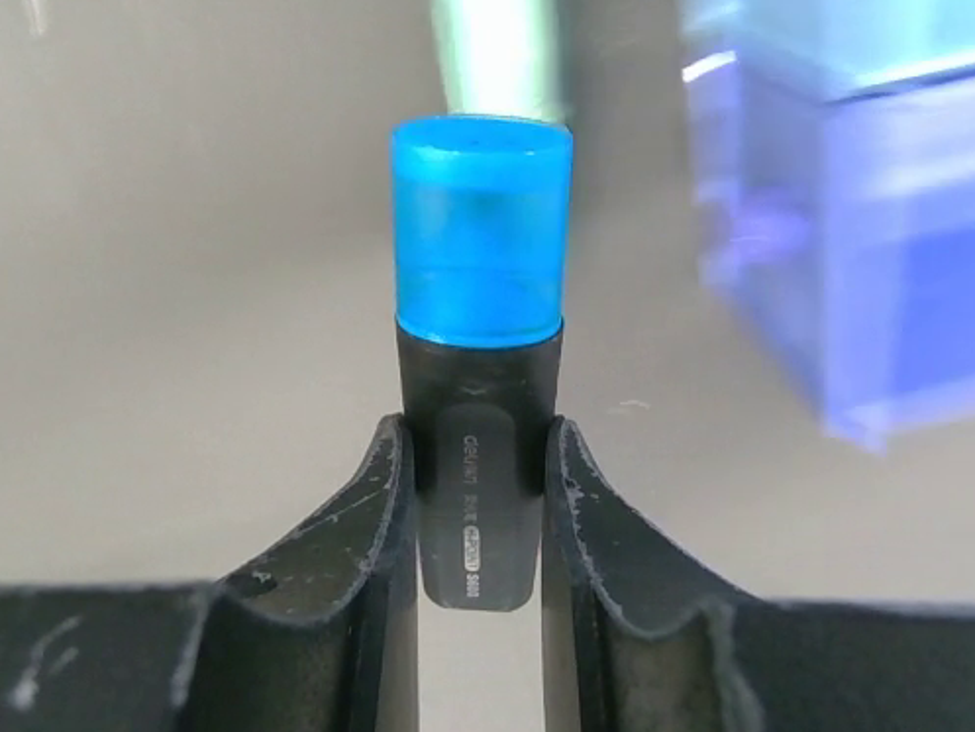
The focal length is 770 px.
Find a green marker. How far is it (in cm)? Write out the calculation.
Location: (501, 24)
Edge pixels: (433, 34), (560, 23)
Size in pixels = √((560 − 433)² + (34 − 23)²) = 127 px
Real size ≈ 3.1 cm
Depth = focal length × real size ÷ size in pixels = 770 × 3.1 ÷ 127 = 18.8 cm
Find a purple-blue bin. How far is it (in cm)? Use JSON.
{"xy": [942, 210], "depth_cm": 22.3}
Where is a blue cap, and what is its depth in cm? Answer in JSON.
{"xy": [481, 328], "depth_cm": 11.8}
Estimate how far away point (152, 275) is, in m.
0.204
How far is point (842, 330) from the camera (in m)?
0.158
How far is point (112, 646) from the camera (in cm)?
3.2
